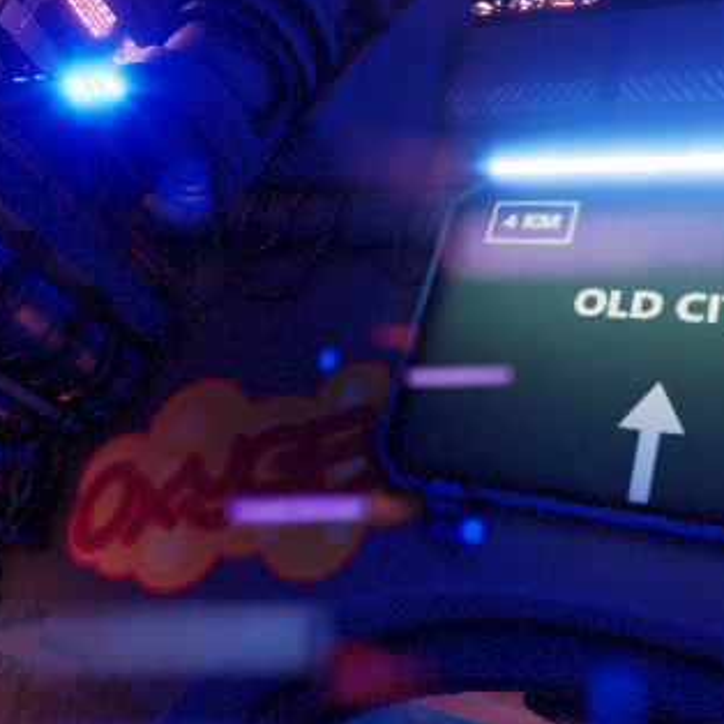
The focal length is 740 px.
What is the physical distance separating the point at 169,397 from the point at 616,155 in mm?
8885

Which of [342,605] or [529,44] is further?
[529,44]

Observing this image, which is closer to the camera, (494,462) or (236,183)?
(494,462)

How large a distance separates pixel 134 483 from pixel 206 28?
25.5 ft

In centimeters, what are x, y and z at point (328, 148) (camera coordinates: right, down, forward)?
(-57, -377, 1382)

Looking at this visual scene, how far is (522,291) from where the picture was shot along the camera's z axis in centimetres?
1162

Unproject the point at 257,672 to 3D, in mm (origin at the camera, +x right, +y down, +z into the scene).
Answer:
(-1738, 5208, 11916)

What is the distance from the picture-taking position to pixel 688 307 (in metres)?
10.4

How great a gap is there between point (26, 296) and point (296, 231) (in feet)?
16.6

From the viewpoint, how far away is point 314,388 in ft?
42.7

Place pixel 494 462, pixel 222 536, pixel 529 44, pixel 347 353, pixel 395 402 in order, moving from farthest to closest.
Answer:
pixel 529 44 → pixel 347 353 → pixel 222 536 → pixel 395 402 → pixel 494 462

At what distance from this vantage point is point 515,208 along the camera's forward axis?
493 inches

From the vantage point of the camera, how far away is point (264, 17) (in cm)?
1274

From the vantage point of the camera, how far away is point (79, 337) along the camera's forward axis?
515 inches

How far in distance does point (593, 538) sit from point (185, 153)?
890 centimetres

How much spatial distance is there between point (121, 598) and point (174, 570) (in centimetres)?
106

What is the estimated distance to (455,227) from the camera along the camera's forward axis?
12.8m

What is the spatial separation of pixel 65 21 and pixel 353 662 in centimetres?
1596

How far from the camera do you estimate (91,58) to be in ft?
62.9

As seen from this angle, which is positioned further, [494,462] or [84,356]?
[84,356]

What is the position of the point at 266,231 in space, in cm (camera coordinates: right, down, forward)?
(-188, -251, 1516)

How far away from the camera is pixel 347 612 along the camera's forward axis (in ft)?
36.0

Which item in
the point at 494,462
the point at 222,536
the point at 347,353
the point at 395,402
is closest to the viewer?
the point at 494,462
